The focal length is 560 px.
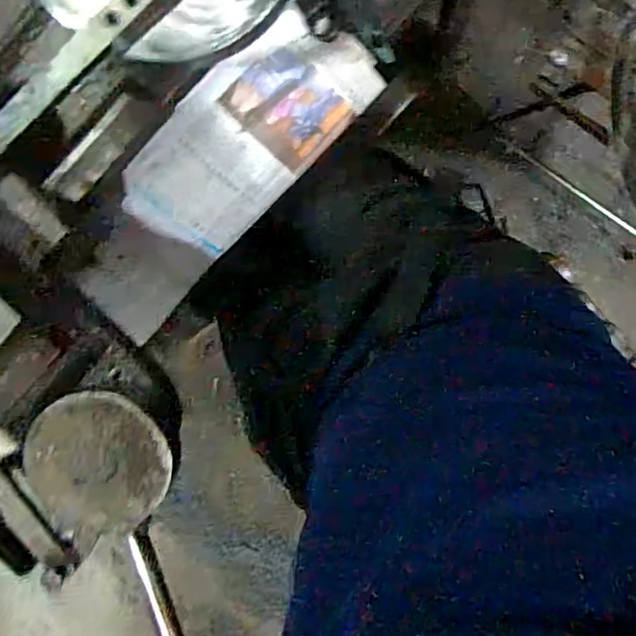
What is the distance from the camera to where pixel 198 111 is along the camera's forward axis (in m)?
0.49

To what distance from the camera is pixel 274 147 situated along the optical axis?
511 mm

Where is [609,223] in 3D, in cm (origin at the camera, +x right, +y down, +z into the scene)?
(31.3, -10.1, 56.1)

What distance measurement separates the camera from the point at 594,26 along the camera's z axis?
1.692 ft

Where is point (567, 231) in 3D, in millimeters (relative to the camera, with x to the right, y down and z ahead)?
(278, -97, 590)

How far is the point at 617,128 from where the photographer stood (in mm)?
529

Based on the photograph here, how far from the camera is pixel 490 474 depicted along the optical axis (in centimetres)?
58.5

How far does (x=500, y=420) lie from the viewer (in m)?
0.60

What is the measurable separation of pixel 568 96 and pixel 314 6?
0.28 metres

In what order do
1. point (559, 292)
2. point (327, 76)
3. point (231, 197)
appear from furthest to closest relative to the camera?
point (559, 292) > point (231, 197) > point (327, 76)

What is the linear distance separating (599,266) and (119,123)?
1.570 ft

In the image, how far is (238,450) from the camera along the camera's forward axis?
2.129 ft

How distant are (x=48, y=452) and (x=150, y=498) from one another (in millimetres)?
75

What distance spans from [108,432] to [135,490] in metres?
0.05

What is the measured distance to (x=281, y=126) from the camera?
0.50 m

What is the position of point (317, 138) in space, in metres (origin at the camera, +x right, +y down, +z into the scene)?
(0.000, -0.167, 0.514)

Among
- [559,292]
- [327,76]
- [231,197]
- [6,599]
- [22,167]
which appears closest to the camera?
[22,167]

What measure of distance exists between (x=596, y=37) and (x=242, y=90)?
0.36 metres

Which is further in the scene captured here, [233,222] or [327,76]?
[233,222]

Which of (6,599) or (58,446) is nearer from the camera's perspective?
(58,446)

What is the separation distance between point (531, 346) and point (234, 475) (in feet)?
1.15

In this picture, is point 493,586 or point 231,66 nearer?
point 231,66

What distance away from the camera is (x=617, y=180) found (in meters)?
0.55
